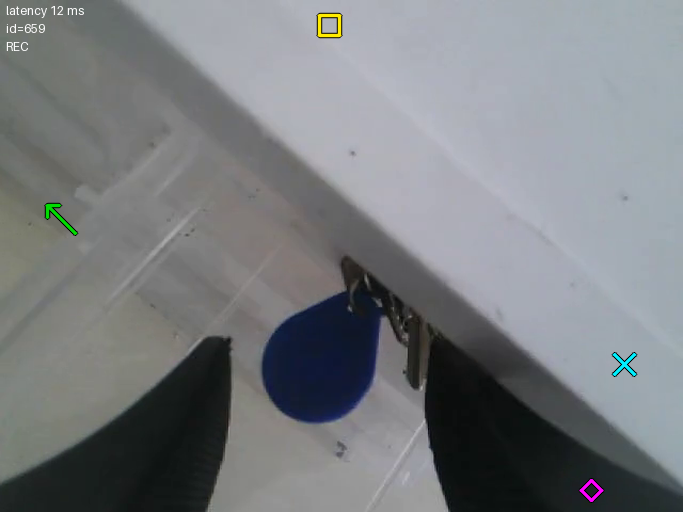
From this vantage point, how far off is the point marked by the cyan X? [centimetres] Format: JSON {"result_cm": 9.7}
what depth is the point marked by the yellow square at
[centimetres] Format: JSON {"result_cm": 9.1}
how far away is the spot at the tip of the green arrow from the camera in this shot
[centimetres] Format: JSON {"result_cm": 28.1}
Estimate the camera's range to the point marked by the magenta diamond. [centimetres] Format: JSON {"result_cm": 6.5}
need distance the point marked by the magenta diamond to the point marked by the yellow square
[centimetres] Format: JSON {"result_cm": 7.9}
